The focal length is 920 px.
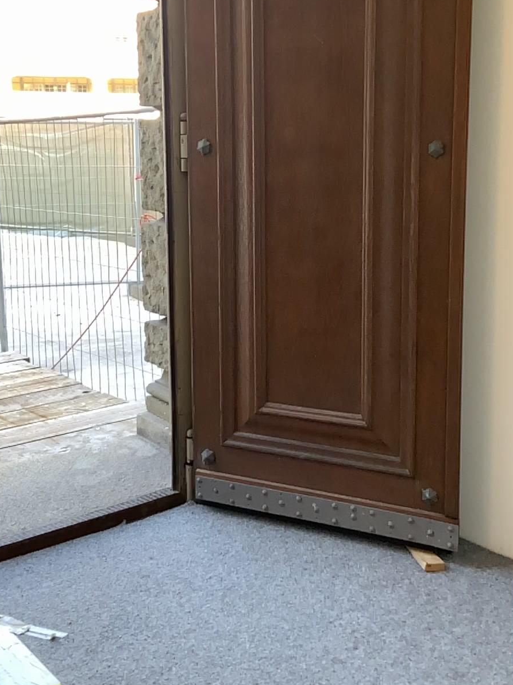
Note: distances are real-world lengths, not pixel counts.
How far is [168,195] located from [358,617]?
1.78 meters

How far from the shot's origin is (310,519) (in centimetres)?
369

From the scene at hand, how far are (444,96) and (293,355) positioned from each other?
114 centimetres

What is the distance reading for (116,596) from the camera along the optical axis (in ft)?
10.5

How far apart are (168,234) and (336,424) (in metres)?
1.04

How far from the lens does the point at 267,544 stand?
3.58 metres

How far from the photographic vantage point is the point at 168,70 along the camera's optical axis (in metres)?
3.57

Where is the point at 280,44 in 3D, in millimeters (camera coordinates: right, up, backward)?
(88, 1107, -3332)

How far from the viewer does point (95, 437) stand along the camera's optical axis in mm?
4721

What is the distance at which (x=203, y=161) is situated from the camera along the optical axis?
142 inches

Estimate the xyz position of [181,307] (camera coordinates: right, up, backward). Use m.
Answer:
(-0.31, 0.15, -3.82)

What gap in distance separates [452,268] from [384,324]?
33 centimetres

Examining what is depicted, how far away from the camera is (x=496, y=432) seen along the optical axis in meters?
3.40

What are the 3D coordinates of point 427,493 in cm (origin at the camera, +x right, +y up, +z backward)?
(63, -55, -341)

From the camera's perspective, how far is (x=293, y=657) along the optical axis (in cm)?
283

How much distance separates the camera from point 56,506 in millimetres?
3877
